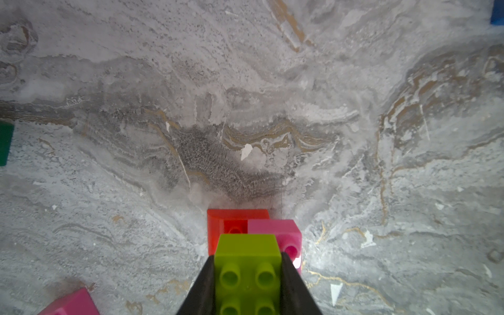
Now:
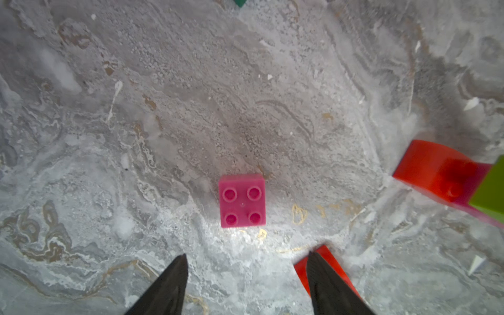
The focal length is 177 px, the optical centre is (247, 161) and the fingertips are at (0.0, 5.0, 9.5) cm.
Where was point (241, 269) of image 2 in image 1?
out of view
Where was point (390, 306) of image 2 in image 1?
out of view
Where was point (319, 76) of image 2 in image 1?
[94, 189]
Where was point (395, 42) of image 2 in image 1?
[145, 132]
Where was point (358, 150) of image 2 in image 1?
[160, 235]
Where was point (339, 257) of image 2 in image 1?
out of view
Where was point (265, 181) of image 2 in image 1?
[92, 292]
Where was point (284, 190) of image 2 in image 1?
[112, 294]
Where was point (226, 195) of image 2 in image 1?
out of view
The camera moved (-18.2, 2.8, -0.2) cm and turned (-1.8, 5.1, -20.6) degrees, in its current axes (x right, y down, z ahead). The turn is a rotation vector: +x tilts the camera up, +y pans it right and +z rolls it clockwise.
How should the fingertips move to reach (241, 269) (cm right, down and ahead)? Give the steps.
In image 1: out of view, so can't triangulate
Estimated depth: about 14.5 cm
Right of the camera: about -0.5 cm
Down from the camera: about 8.3 cm
Offset = (right, down, depth) - fingertips = (-0.5, 8.3, 14.5) - (0.0, 5.0, 9.5) = (-0.5, 3.3, 5.0) cm
Would the fingertips close on that exact spot? no
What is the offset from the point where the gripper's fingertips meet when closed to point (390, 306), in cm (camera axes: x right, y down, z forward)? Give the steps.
In image 1: out of view, so can't triangulate
Estimated depth: about 15.6 cm
Right of the camera: about 12.7 cm
Down from the camera: about 12.0 cm
Offset = (right, down, depth) - fingertips = (12.7, 12.0, 15.6) - (0.0, 5.0, 9.5) = (12.7, 7.0, 6.1) cm
Would the fingertips close on that exact spot? no
